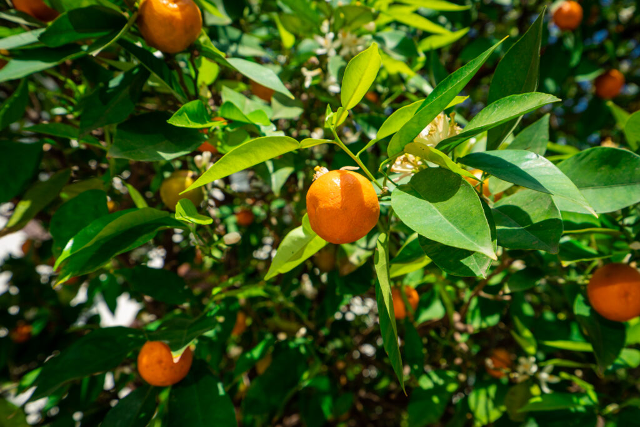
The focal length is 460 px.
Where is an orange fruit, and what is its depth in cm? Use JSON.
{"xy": [342, 206], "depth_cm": 30.4}
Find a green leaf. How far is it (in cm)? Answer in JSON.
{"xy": [387, 307], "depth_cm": 27.7}
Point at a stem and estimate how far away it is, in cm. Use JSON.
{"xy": [355, 159], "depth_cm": 31.8}
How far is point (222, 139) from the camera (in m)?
0.446
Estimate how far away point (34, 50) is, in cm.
42.6
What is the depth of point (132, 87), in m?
0.430
